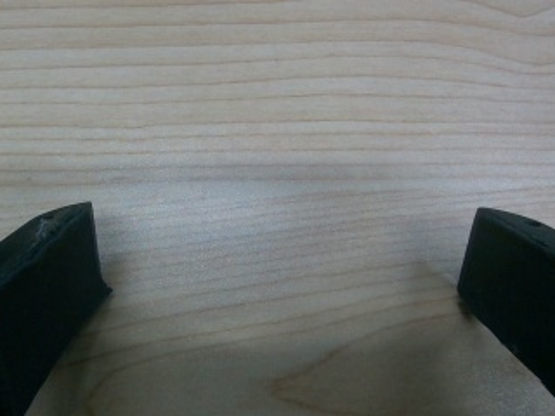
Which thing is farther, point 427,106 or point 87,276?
point 427,106

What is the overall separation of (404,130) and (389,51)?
0.03 metres

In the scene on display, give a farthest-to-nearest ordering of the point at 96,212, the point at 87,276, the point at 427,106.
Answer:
the point at 427,106 → the point at 96,212 → the point at 87,276

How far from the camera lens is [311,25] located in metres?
0.14

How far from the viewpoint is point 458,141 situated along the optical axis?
121 mm

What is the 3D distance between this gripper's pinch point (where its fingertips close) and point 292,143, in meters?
0.03

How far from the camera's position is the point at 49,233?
6.6cm

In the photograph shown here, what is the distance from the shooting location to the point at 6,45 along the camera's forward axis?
4.90 inches

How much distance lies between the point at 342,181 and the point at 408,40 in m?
0.07

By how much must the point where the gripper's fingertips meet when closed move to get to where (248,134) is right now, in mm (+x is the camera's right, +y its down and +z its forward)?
(-9, -30, 3)

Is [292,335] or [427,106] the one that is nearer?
[292,335]

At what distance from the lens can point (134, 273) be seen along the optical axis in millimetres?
95

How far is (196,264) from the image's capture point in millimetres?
98

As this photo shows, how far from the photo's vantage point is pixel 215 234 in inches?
4.00

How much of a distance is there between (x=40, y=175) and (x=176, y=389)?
72mm

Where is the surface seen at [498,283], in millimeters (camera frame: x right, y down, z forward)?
(44, 15, 80)

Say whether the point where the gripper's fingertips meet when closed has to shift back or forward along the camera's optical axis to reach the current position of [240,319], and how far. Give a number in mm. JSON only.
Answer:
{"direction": "back", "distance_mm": 21}

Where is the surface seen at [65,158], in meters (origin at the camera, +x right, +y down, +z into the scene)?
(-0.064, -0.015, 0.107)

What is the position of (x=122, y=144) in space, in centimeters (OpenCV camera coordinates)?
(-4.7, -1.9, 11.1)

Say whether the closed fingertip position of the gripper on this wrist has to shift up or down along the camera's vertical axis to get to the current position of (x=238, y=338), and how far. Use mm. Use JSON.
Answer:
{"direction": "down", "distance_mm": 24}

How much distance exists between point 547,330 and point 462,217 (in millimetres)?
44

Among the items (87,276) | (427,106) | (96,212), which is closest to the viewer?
(87,276)

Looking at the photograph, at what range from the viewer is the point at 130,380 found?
3.34 inches

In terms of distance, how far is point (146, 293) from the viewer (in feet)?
0.31

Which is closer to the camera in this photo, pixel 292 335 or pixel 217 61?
pixel 292 335

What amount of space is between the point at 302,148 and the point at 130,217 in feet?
0.18

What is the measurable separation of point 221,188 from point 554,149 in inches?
4.05
